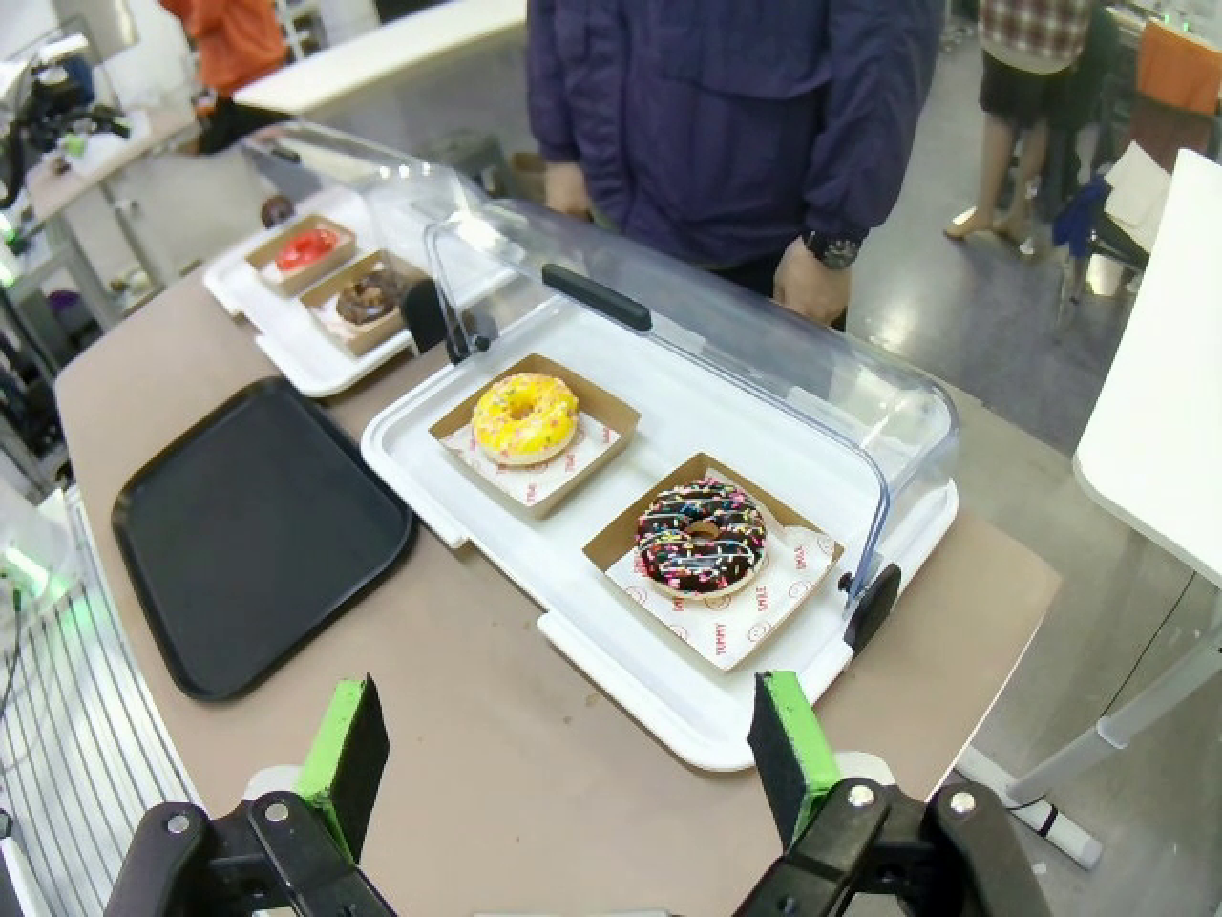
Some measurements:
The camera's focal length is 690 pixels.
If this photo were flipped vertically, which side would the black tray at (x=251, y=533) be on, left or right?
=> left
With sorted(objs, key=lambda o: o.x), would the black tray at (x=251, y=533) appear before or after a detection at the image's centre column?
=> before
